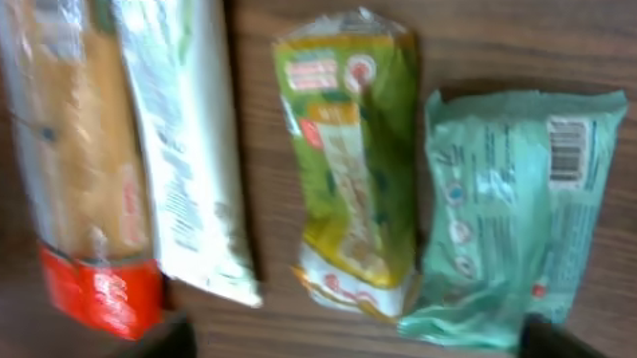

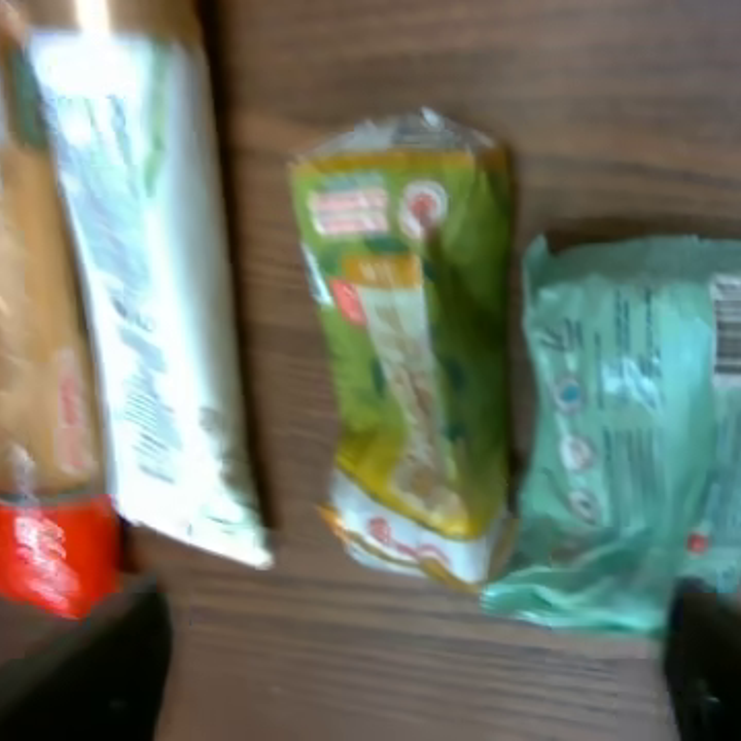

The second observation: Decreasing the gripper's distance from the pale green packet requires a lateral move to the right.
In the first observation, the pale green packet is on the right.
